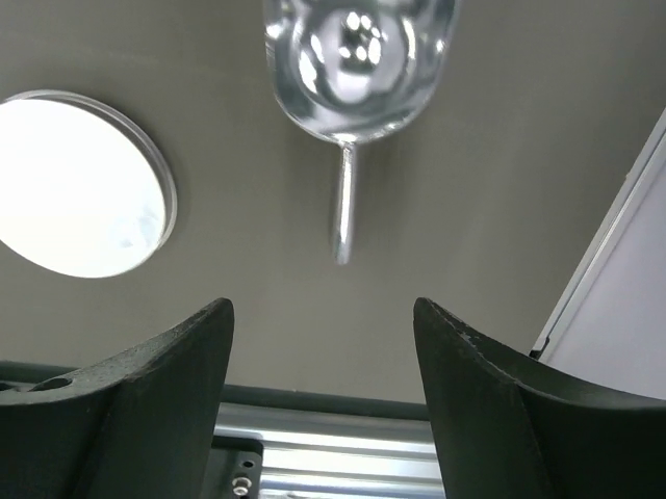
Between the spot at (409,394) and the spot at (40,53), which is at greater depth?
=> The spot at (409,394)
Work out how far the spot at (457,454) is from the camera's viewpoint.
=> 9.8 cm
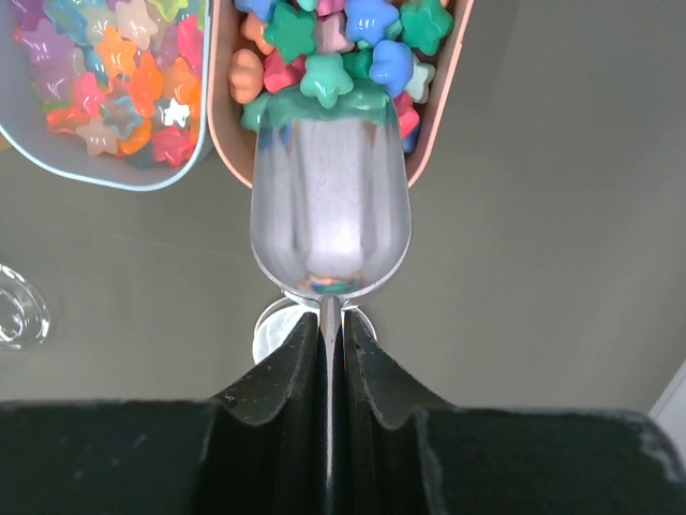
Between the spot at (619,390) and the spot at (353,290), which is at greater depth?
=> The spot at (619,390)
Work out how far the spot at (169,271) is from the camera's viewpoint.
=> 27.4 cm
